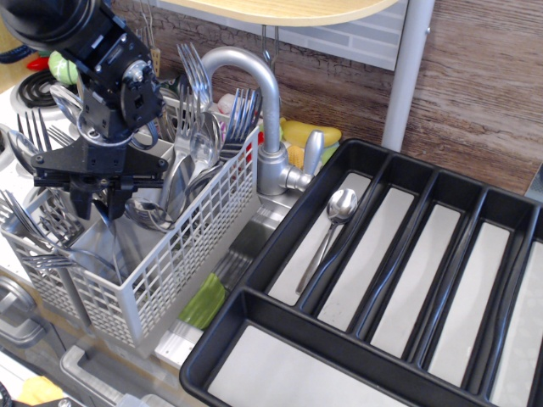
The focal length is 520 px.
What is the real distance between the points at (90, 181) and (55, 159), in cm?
3.2
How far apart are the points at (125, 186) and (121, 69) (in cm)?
13.5
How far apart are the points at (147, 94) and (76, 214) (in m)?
0.150
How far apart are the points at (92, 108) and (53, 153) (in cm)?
7.1
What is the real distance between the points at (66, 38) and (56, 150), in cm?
17.7
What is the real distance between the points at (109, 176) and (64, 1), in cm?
18.4
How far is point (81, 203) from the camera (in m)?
0.424
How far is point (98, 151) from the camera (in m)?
0.379
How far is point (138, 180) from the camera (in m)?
0.430
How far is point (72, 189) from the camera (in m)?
0.405
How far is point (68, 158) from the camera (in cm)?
39.9
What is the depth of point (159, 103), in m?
0.367
